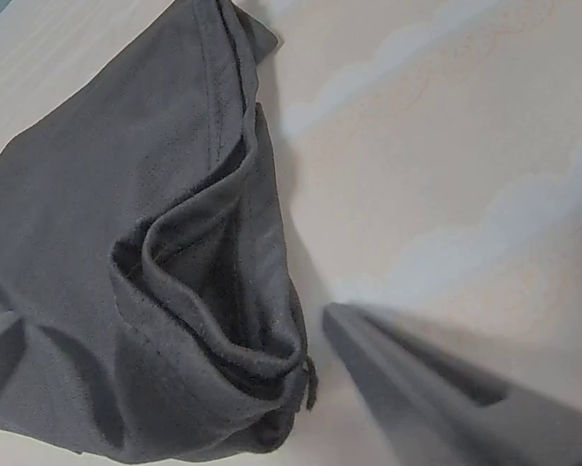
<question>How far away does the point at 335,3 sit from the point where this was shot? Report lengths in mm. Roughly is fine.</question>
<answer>158 millimetres.</answer>
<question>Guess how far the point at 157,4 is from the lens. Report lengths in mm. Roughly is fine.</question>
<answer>245 millimetres.</answer>
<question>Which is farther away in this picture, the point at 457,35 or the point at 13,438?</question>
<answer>The point at 13,438.</answer>
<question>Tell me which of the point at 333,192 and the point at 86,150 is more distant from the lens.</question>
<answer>The point at 86,150.</answer>
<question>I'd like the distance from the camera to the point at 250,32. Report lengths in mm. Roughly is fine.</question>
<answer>158 millimetres.</answer>
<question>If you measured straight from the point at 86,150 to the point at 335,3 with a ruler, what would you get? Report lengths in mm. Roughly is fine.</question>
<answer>159 millimetres.</answer>
